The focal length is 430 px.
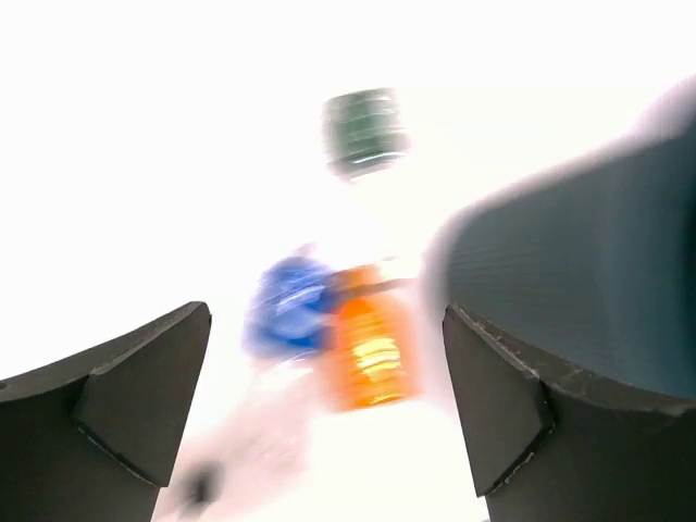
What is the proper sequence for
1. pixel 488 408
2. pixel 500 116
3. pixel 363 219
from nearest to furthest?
pixel 488 408 → pixel 363 219 → pixel 500 116

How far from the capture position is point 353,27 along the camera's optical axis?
15.90 inches

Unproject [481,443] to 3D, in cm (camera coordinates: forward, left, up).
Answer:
(11.0, -3.7, -4.6)

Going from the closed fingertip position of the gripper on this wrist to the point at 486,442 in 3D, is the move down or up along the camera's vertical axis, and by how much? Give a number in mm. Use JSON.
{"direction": "down", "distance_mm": 27}

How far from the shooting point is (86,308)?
0.338 meters

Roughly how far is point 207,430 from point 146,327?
281 mm

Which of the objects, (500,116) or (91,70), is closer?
(91,70)

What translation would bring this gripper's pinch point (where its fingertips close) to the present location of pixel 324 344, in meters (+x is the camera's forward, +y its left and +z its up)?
(0.219, 0.008, -0.051)

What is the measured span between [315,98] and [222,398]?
28.1 cm

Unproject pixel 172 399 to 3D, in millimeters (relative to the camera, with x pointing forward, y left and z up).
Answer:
(120, 47, -38)

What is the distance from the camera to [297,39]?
0.389 metres

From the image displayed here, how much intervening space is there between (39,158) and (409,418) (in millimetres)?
390

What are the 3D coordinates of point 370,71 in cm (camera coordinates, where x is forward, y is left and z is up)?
(40.7, -2.9, 18.6)

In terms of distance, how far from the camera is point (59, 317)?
0.333 m

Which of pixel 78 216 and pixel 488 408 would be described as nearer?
pixel 488 408

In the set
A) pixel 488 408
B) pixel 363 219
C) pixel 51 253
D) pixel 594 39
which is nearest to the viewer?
pixel 488 408

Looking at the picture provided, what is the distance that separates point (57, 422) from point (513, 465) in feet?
0.288

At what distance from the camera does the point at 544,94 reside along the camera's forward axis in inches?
18.20

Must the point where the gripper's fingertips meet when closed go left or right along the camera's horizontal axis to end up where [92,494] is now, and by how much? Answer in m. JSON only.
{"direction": "left", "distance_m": 0.043}

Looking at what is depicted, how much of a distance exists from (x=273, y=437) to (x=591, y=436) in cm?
35.2

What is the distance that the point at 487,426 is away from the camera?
4.13 inches

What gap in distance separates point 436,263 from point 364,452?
193 mm

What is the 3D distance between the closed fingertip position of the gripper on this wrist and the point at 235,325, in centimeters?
23.8

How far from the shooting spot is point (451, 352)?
14.0 cm

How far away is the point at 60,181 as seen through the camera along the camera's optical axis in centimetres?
33.6

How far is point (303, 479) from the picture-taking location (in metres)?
0.382
